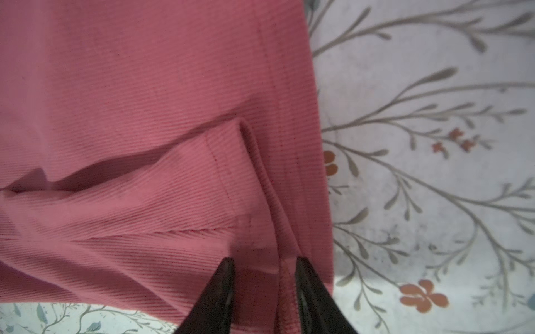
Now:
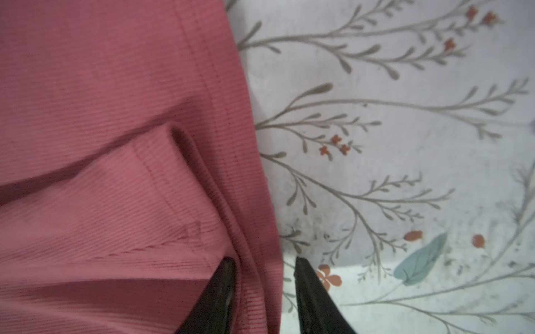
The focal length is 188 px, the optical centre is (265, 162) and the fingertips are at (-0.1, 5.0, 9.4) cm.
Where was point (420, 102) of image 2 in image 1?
out of view
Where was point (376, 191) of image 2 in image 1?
[510, 196]
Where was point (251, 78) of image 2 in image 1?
[353, 70]
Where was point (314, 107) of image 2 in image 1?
[429, 97]
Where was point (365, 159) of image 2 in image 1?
[496, 157]
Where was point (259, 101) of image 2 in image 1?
[360, 95]
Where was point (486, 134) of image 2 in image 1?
out of view
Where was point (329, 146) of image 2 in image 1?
[445, 142]
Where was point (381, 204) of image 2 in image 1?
[517, 214]
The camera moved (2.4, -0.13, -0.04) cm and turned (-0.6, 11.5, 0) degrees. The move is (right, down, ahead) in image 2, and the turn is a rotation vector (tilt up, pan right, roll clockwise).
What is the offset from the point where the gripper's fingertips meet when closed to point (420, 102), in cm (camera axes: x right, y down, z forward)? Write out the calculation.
Same point in image 1: out of view, so can't triangulate
Estimated depth ≈ 7.4 cm
Right of the camera ≈ 6.2 cm
Down from the camera ≈ -2.2 cm
From the fingertips = (right, down, depth) − fingertips = (6.2, -2.2, 7.4) − (-0.1, 5.0, 9.4) = (6.3, -7.2, -2.0) cm
Between the fingers? no
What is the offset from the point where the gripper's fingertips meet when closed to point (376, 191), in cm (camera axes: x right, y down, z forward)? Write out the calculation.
Same point in image 1: (510, 196)
Lens distortion: small
Without the rotation = (510, 196) rotated by (0.6, -11.5, 0) degrees = (428, 188)
Shift in x = 428 − 376 = 52 px
Pixels from centre = 428 − 265 = 163 px
Depth = (focal length × move right − pixels from centre × move ahead) ÷ shift = (188 × 2.4 − 163 × (-0.04)) ÷ 52 = (451.2 − (-6.52)) ÷ 52 = 457.72 ÷ 52 = 8.8 cm
Right of the camera = (x − centre x) × depth ÷ focal length = (376 − 265) × 8.8 ÷ 188 = 5.2 cm
Down from the camera = (y − centre y) × depth ÷ focal length = (191 − 162) × 8.8 ÷ 188 = 1.4 cm
From the fingertips = (right, down, depth) − fingertips = (5.2, 1.4, 8.8) − (-0.1, 5.0, 9.4) = (5.3, -3.6, -0.6) cm
Between the fingers? no
